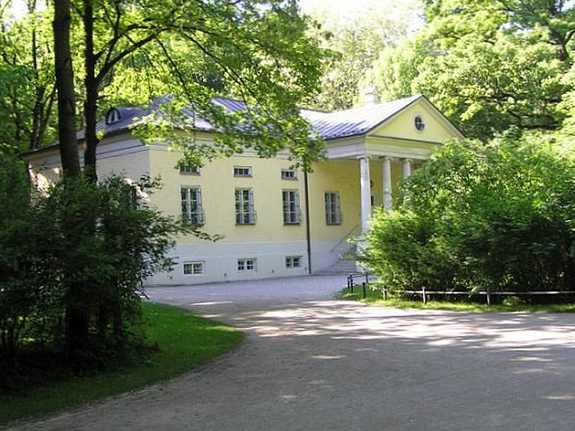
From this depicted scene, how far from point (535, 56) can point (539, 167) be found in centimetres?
1732

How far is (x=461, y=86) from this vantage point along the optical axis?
33291 mm

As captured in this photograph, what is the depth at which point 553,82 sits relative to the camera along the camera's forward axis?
101 ft

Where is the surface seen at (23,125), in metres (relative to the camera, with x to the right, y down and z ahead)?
(-13.17, -4.47, 34.89)

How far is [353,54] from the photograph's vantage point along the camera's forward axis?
5763cm

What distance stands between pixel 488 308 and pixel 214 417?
10.2 metres

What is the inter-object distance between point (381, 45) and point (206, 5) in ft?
151

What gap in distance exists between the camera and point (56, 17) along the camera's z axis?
11.2m

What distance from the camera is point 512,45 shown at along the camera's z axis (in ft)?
106

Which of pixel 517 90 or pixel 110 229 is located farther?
pixel 517 90

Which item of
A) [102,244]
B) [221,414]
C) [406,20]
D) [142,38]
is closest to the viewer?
[221,414]

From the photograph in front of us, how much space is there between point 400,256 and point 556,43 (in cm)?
2047

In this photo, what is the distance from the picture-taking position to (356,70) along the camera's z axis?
58069 millimetres

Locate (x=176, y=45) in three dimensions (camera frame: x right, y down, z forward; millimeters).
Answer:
(-2643, -4056, 16684)

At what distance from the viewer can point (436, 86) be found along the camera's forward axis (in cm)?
3432

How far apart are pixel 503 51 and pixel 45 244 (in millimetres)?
27886

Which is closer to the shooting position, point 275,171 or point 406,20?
point 275,171

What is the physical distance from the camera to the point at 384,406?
23.1 feet

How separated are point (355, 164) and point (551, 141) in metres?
14.7

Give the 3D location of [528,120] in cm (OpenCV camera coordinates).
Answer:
(1220, -481, 3555)

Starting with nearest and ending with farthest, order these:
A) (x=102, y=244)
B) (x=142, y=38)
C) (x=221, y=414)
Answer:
(x=221, y=414)
(x=102, y=244)
(x=142, y=38)

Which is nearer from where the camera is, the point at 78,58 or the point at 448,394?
the point at 448,394

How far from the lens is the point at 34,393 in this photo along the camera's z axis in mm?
8449
